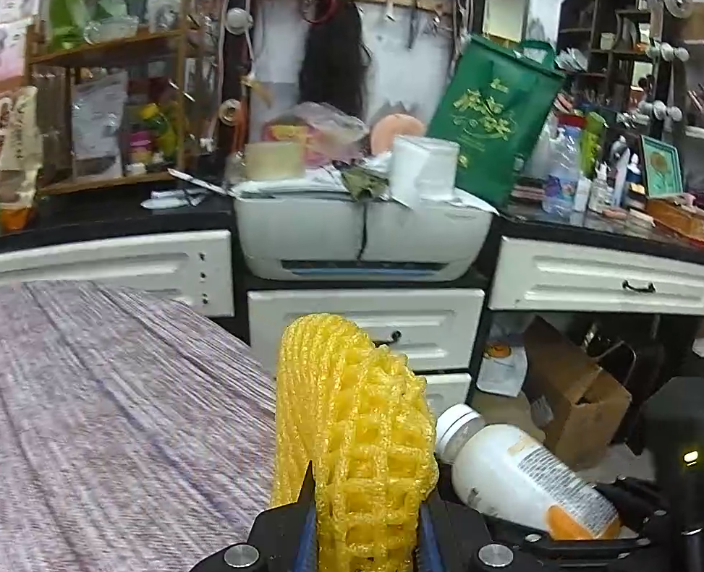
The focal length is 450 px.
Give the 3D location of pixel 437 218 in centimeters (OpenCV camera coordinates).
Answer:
(13.2, -10.7, 68.4)

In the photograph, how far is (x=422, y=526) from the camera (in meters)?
0.082

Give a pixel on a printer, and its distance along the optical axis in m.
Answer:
[361, 236], 0.678 m

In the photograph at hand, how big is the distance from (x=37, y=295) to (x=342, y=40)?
2.603 feet

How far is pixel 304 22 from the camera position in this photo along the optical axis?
0.916 m

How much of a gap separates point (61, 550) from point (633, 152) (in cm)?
146.9

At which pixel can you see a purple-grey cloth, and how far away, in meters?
(7, 467), 0.211 meters

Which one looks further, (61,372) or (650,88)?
(650,88)

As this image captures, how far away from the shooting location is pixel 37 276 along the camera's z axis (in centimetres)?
62.6

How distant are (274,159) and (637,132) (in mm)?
1118

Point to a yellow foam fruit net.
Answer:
(354, 445)

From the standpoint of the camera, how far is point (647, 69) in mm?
1716

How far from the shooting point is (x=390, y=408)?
0.324ft

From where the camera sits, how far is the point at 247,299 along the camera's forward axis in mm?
734

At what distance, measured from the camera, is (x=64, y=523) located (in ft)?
0.603

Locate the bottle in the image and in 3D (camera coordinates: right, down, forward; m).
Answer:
(519,472), at (0.096, 0.103, 0.223)

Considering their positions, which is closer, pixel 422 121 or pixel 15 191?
pixel 15 191

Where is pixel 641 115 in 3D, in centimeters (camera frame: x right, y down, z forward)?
(95.2, -62.5, 119.5)

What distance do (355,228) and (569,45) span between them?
2.330 m

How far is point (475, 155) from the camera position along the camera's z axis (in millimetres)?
804
